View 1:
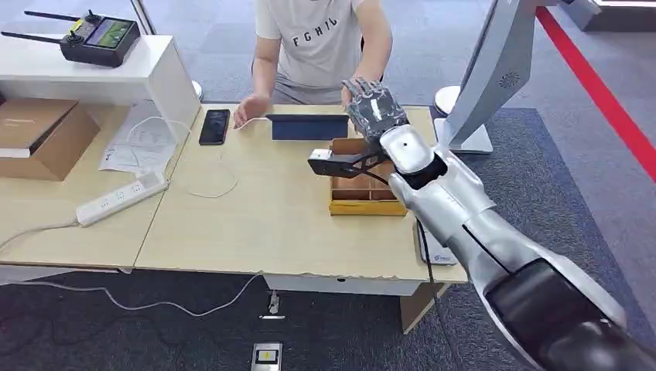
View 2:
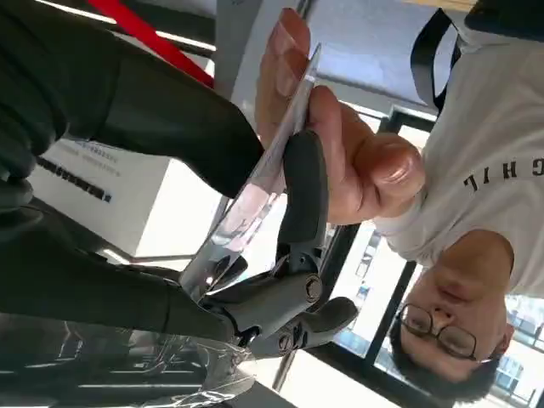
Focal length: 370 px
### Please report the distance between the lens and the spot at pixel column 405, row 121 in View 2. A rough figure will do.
About 3.2 m.

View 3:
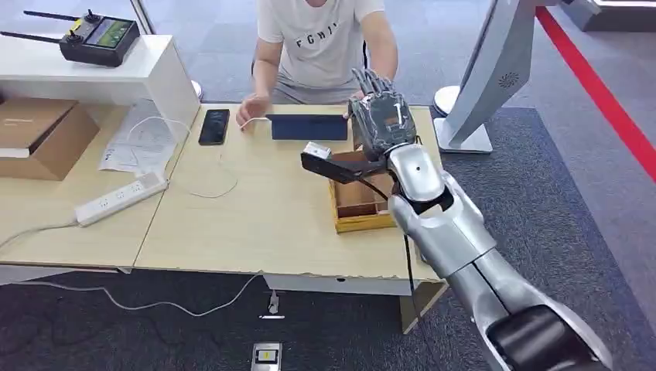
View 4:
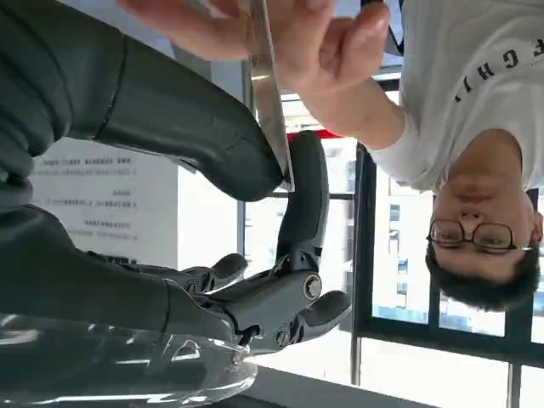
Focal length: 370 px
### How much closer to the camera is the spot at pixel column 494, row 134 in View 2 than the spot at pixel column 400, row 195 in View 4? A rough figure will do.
2.8 m.

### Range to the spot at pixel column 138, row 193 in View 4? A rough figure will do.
About 3.3 m.

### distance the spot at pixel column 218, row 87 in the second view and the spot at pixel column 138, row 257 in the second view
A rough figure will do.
About 2.3 m.

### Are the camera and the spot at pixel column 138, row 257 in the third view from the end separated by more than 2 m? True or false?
True.

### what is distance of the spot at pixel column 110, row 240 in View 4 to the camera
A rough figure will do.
About 3.5 m.

